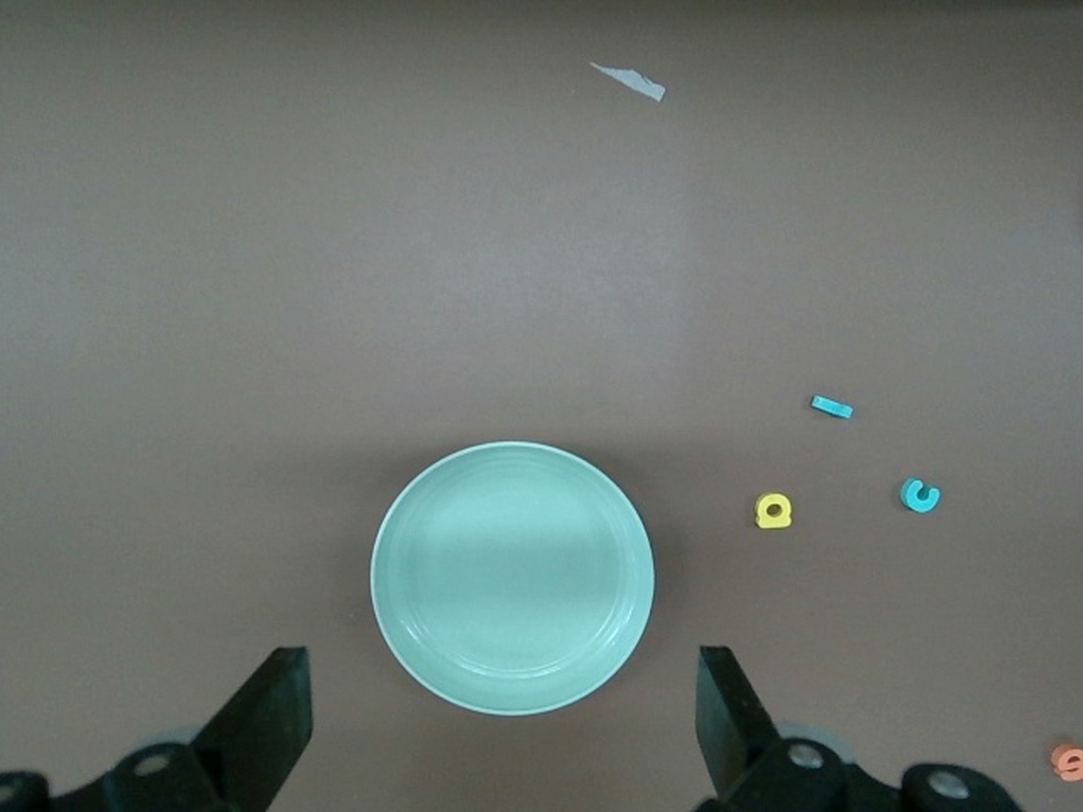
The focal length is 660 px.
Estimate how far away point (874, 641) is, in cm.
49.4
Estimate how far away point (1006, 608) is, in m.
0.493
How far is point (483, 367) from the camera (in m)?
0.468
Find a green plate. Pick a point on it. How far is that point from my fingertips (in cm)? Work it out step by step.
Where the fingertips would meet: pixel (505, 661), depth ≈ 16.4 cm
Green plate: pixel (513, 567), depth ≈ 47.6 cm
Ahead = object depth - fingertip depth = 47.6 - 16.4 = 31.2 cm
Right of the fingertips ≈ -1.4 cm
Down from the fingertips ≈ 5.0 cm
Distance = √(ahead² + right² + down²) = √(31.2² + (-1.4)² + 5.0²) = 31.6 cm
